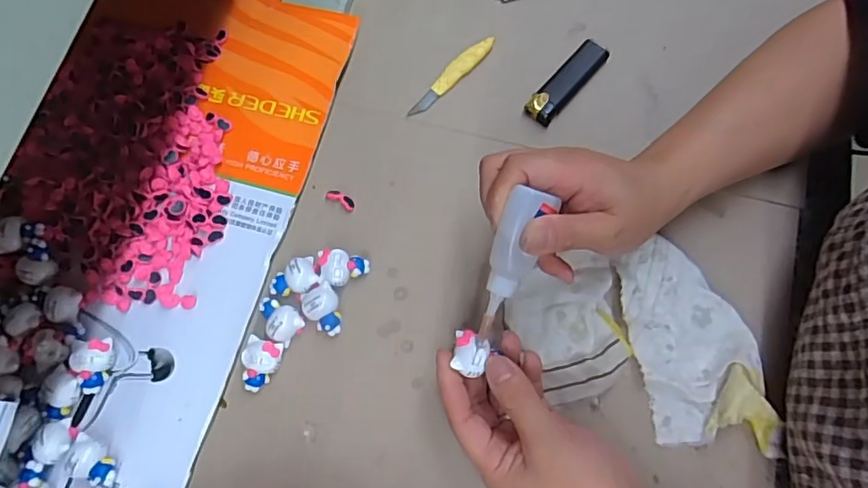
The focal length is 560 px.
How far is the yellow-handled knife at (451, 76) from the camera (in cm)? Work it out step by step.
Edges: (407, 116), (494, 36)
Physical span parallel to the image plane ≈ 9.4 cm
Apparent span = √((494 - 407)² + (116 - 36)²) = 118 px
Distance from the camera = focal length × physical span / apparent span = 560 × 9.4 / 118 = 44.6 cm
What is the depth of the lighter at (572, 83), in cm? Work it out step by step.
Edges: (599, 44), (532, 119)
Physical span parallel to the image plane ≈ 7.7 cm
Apparent span = √((599 - 532)² + (119 - 44)²) = 101 px
Distance from the camera = focal length × physical span / apparent span = 560 × 7.7 / 101 = 42.7 cm
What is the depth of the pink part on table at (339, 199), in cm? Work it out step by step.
Edges: (326, 191), (354, 208)
Physical span parallel to the image plane ≈ 2.4 cm
Apparent span = √((354 - 326)² + (208 - 191)²) = 33 px
Distance from the camera = focal length × physical span / apparent span = 560 × 2.4 / 33 = 40.7 cm
